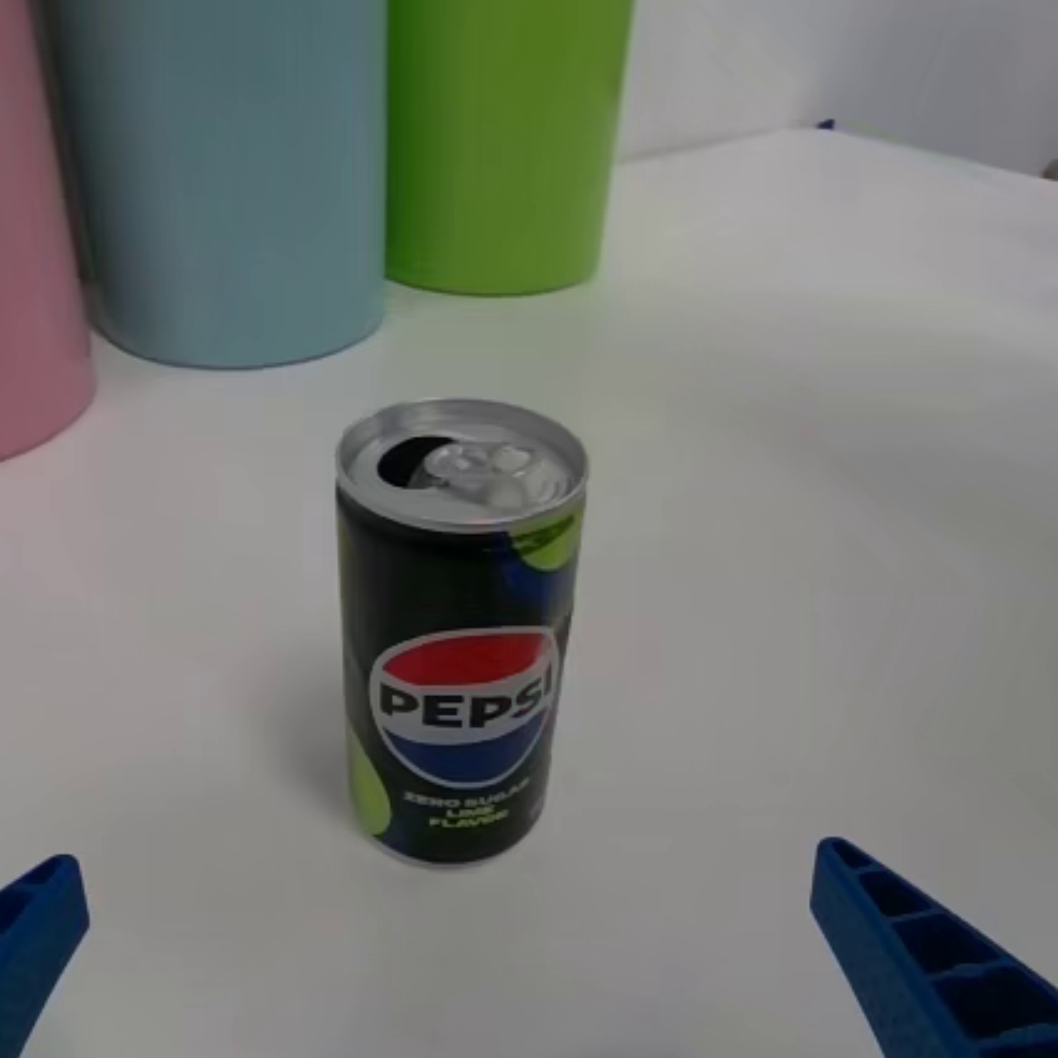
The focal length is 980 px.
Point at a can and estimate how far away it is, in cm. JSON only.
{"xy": [455, 555], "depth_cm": 18.7}
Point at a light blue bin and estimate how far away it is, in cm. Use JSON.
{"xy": [214, 31], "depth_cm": 37.7}
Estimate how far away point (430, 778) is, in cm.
22.5
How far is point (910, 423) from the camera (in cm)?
44.7
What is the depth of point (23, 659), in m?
0.30
